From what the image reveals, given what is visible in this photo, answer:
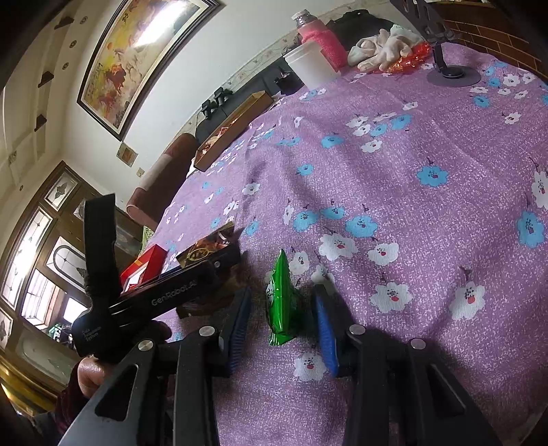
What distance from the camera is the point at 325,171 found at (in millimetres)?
192

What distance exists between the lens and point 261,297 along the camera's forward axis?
158 millimetres

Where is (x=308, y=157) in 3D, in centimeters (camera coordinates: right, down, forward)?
(3.3, -8.9, 22.7)

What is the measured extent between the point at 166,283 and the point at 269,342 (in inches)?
3.12

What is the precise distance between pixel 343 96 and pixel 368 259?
0.869 ft

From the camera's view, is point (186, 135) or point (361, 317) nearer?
point (361, 317)

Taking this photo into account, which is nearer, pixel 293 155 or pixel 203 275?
pixel 203 275

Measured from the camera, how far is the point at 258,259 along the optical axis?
0.611ft

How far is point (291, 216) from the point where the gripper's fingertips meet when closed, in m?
0.066

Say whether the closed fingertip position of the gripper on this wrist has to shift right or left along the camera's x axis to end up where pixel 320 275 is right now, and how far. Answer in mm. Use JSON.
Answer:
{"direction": "right", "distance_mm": 25}

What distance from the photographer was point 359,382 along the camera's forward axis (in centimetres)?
5.1

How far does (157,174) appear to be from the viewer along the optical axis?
1432 mm

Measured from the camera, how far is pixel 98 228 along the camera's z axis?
11.0cm

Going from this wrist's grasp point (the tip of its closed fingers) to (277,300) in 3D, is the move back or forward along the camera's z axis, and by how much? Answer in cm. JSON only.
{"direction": "back", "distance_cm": 2.6}

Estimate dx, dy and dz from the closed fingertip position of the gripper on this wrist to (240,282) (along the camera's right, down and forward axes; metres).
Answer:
(-0.035, 0.006, 0.055)

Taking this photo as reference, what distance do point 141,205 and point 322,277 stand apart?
155.4cm

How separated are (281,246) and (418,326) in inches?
4.78

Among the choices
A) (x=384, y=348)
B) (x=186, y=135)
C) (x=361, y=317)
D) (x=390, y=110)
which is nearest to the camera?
(x=384, y=348)

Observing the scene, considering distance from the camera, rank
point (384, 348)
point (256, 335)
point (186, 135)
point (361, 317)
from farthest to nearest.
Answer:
point (186, 135) > point (256, 335) > point (361, 317) > point (384, 348)

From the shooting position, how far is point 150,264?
354mm

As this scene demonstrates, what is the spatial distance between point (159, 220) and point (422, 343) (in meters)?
1.645

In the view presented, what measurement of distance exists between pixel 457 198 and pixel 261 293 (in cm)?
15.5

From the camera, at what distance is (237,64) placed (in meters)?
1.273

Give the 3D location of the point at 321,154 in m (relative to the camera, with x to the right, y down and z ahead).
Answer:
(0.045, -0.086, 0.210)

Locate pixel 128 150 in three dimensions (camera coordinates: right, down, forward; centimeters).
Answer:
(-189.8, -107.5, 198.6)

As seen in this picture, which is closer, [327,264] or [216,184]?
[327,264]

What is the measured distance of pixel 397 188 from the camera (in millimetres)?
128
